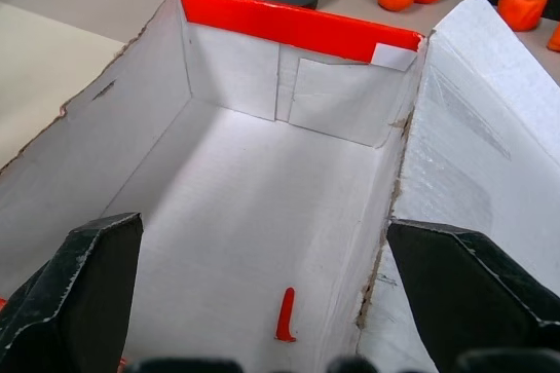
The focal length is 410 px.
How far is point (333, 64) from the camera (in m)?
0.246
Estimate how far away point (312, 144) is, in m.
0.283
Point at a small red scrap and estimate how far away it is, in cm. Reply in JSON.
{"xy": [286, 316], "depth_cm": 20.7}
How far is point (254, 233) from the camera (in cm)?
23.5
